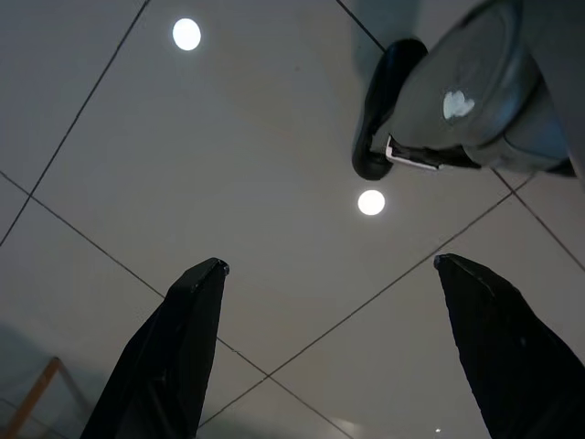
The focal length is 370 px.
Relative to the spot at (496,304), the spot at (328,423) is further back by 747 millimetres.
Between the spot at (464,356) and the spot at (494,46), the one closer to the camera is the spot at (464,356).
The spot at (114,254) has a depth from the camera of 707 millimetres.
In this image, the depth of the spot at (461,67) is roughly 204 millimetres.
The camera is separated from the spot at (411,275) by 647 millimetres.
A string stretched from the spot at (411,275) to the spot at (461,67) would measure 492 millimetres.
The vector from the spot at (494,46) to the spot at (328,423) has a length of 847 millimetres.
